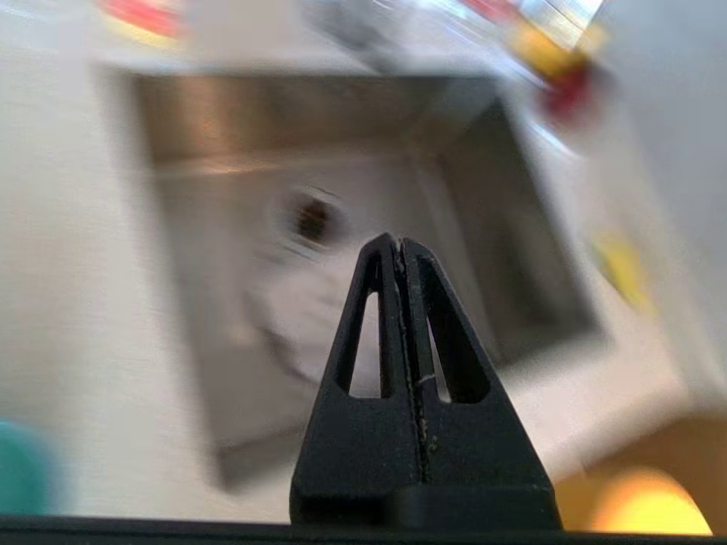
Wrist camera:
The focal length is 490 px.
- Please tell me the depth of the spot at pixel 35,417 as seen from the camera. Round it.
- The image puts the spot at pixel 35,417 at a depth of 15in.
- Please tell me the depth of the spot at pixel 151,102 as seen from the camera. Round it.
- The image puts the spot at pixel 151,102 at a depth of 20in.
- Please tell me the depth of the spot at pixel 4,45 as seen from the camera. Round it.
- The image puts the spot at pixel 4,45 at a depth of 18in.
- Please tell me the depth of the spot at pixel 177,484 as seen from the camera. Round it.
- The image puts the spot at pixel 177,484 at a depth of 15in.
- Please tell me the depth of the spot at pixel 16,178 as seen from the camera. Round it.
- The image puts the spot at pixel 16,178 at a depth of 17in.
- Please tell me the depth of the spot at pixel 166,331 as seen from the camera. Round it.
- The image puts the spot at pixel 166,331 at a depth of 17in.
- What distance separates the spot at pixel 225,44 from the camera? Round it.
- The range from the camera to the spot at pixel 225,44 is 22in.
- How far are the spot at pixel 16,178 and the spot at pixel 4,45 from each other? Round it.
- The segment joining the spot at pixel 16,178 and the spot at pixel 4,45 has a length of 6in.
